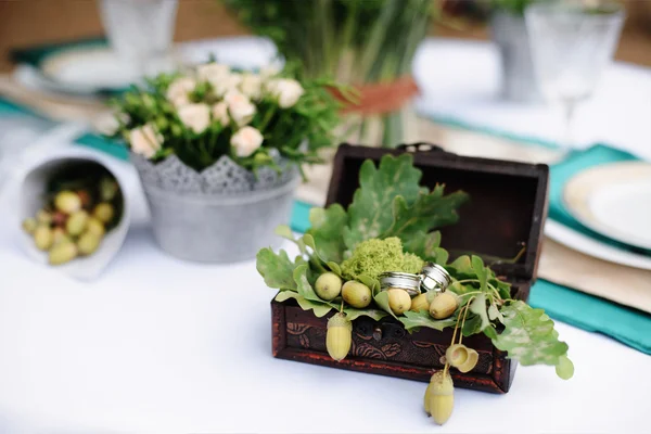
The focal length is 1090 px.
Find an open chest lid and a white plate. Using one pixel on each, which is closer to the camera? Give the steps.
Open chest lid: at (485, 211), depth ≈ 66.4 cm
White plate: at (123, 74), depth ≈ 103.2 cm
Comparison: 66.4 < 103.2
Closer to the camera: open chest lid
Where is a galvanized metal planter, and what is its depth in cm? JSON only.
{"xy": [216, 207], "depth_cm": 67.3}
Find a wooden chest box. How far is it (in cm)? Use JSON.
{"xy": [475, 232], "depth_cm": 66.5}
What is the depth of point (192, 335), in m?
0.615
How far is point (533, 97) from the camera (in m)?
0.986
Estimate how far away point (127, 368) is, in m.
0.586
